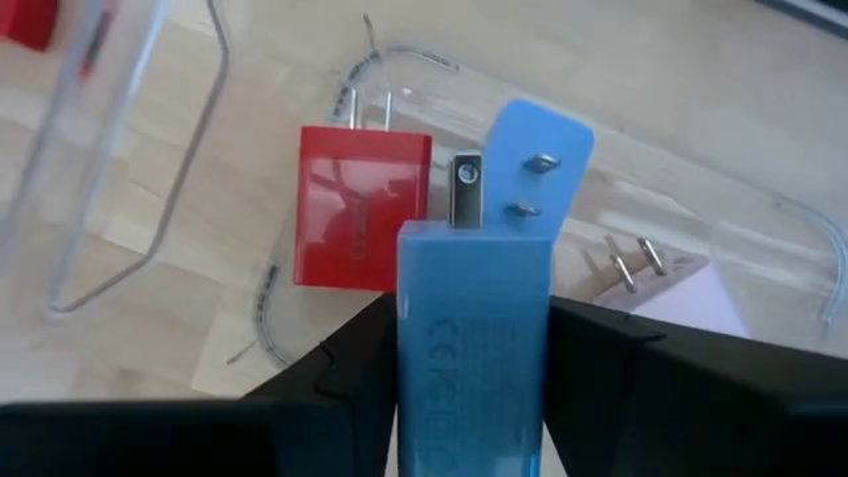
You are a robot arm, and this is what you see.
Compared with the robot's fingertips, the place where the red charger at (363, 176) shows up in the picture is higher.
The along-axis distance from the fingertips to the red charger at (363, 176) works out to 5 centimeters.
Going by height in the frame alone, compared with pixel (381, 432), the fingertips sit higher.
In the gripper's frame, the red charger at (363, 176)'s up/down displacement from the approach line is 2 centimeters up.
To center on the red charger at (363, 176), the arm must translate left.
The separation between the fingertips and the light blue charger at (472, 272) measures 3 centimeters.
